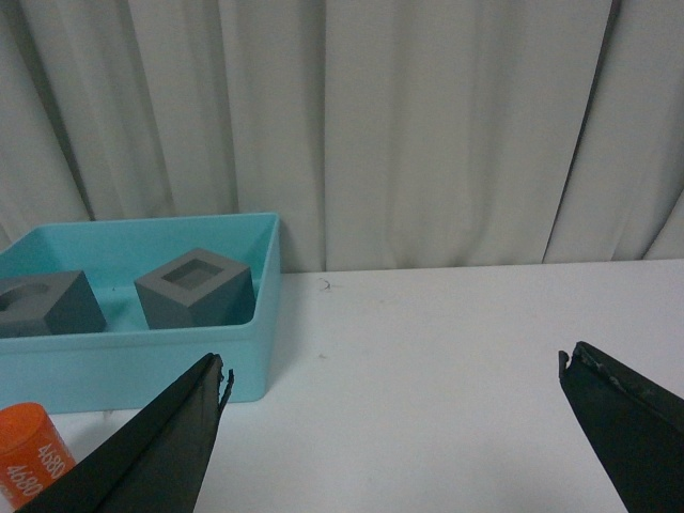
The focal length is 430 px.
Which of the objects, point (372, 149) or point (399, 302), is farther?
point (399, 302)

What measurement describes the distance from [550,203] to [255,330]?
427 mm

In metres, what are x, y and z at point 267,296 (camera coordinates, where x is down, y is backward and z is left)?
(0.036, -0.446, 0.078)

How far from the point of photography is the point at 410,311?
1.779 feet

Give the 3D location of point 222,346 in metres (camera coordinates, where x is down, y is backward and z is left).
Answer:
(0.075, -0.375, 0.106)

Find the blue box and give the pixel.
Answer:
(140,363)

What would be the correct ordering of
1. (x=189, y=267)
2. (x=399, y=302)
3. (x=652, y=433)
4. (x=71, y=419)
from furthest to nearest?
(x=399, y=302) > (x=189, y=267) > (x=71, y=419) > (x=652, y=433)

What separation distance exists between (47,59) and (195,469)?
566 millimetres

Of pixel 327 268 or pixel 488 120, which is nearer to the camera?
pixel 488 120

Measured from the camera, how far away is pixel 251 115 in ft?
1.610

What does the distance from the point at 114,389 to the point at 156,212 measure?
25.8 cm

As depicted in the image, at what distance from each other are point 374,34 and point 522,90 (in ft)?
0.592

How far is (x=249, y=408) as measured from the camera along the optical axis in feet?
1.371

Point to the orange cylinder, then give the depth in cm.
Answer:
(31, 449), 30.2 cm

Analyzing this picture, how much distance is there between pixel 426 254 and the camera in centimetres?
62.3

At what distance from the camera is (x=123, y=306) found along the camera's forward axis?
56.1cm

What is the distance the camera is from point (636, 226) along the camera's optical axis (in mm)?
601

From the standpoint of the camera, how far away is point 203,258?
49.9cm

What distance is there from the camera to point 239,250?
0.582 meters
